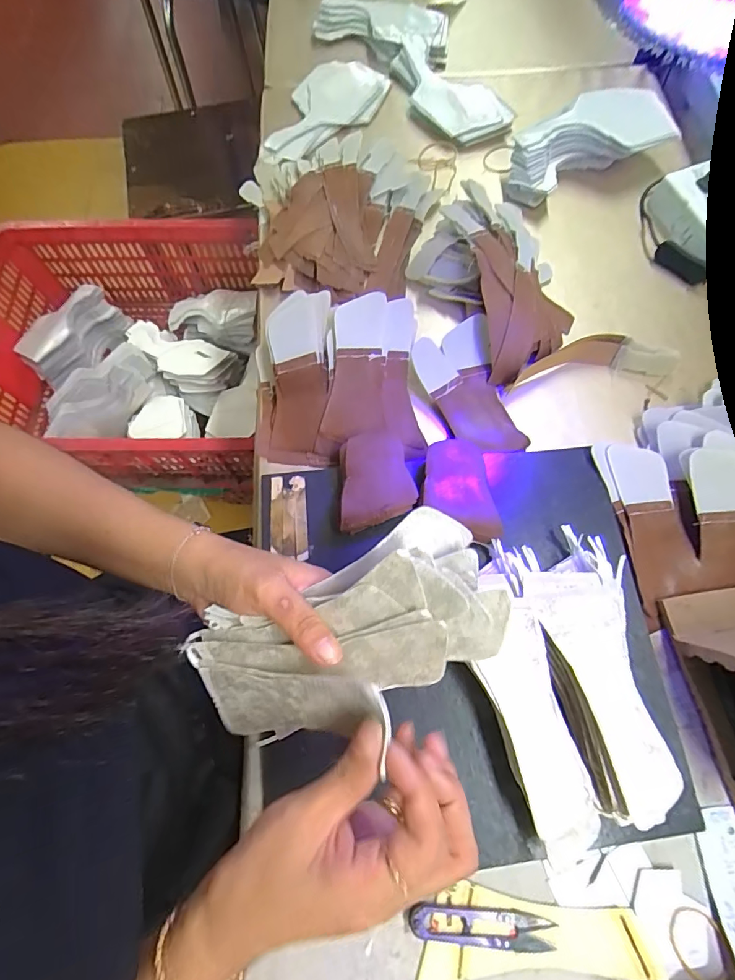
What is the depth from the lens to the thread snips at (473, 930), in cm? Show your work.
Opposite edges: (407, 915), (555, 926)
Actual size across the line of sight ≈ 10.2 cm
Size in pixels = √((555 − 407)² + (926 − 915)²) = 148 px
Focal length ≈ 460 px
Distance = focal length × actual size ÷ size in pixels = 460 × 10.2 ÷ 148 = 31.7 cm
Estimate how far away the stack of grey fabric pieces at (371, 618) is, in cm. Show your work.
Opposite edges: (223, 724), (505, 590)
Actual size across the line of sight ≈ 18.6 cm
Size in pixels = √((505 − 223)² + (724 − 590)²) = 312 px
Distance = focal length × actual size ÷ size in pixels = 460 × 18.6 ÷ 312 = 27.4 cm
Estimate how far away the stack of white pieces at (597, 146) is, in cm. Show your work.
Opposite edges: (502, 188), (667, 107)
Actual size across the line of sight ≈ 21.6 cm
Size in pixels = √((667 − 502)² + (188 − 107)²) = 184 px
Distance = focal length × actual size ÷ size in pixels = 460 × 21.6 ÷ 184 = 54.0 cm
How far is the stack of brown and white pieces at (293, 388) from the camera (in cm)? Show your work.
Opposite edges: (297, 291), (294, 466)
Actual size across the line of sight ≈ 17.0 cm
Size in pixels = √((297 − 294)² + (466 − 291)²) = 175 px
Distance = focal length × actual size ÷ size in pixels = 460 × 17.0 ÷ 175 = 44.7 cm
